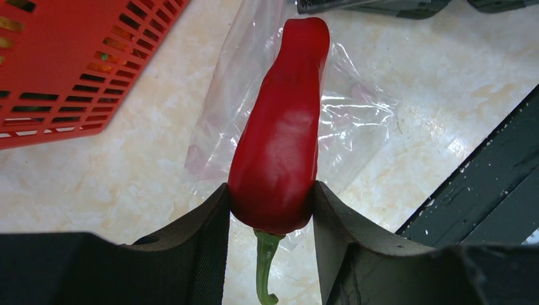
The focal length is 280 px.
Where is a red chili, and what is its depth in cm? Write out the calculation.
Pixel: (272, 176)
Edge pixels: (235, 154), (317, 164)
Span in the image = √((317 − 235)² + (164 − 154)²) = 83 px
Physical span ≈ 4.1 cm
Depth = focal length × physical span / span in the image = 280 × 4.1 / 83 = 13.8 cm
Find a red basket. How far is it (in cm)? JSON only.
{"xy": [79, 46], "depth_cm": 26.6}
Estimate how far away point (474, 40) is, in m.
0.346
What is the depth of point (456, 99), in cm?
35.2
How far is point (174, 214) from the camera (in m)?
0.406
